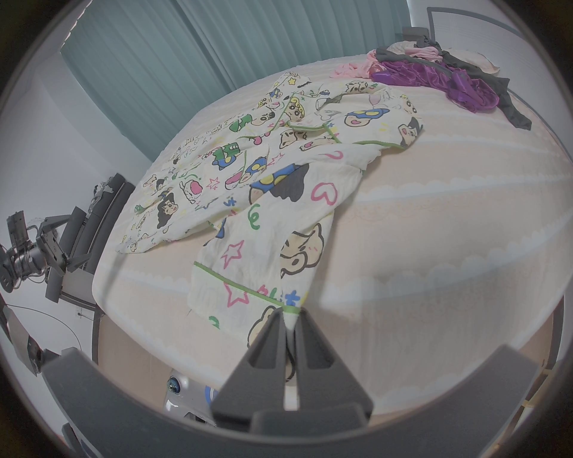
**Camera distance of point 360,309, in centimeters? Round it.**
It's about 9cm away.

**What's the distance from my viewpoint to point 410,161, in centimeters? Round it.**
I'd estimate 13cm.

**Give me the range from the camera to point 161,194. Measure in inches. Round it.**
The depth is 11in.

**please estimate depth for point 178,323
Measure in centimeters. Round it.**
I'd estimate 12cm.

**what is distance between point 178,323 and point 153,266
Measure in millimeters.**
Approximately 109mm.

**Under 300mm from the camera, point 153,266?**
Yes

